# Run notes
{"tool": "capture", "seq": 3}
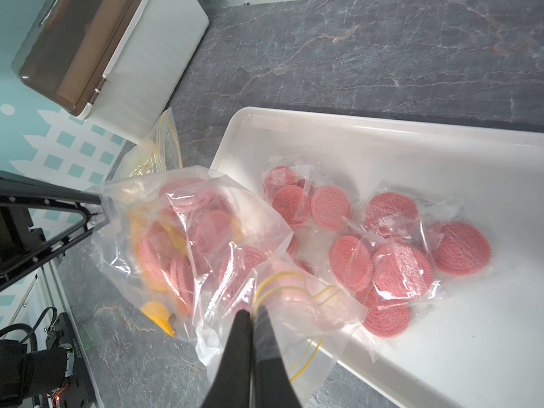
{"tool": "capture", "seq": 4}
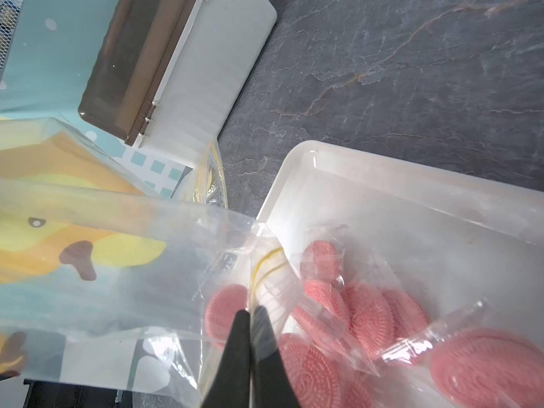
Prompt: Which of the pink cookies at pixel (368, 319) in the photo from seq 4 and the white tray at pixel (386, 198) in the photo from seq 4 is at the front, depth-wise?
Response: the pink cookies

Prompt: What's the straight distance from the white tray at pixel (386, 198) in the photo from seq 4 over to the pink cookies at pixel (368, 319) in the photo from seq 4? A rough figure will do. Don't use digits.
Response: eighty-eight millimetres

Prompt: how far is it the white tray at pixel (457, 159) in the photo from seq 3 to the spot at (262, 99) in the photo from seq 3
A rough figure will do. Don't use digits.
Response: two hundred sixty-four millimetres

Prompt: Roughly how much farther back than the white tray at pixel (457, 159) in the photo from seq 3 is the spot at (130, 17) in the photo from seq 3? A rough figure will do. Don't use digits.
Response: one hundred thirty-six millimetres

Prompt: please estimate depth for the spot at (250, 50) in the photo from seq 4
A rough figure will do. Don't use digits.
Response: four hundred one millimetres

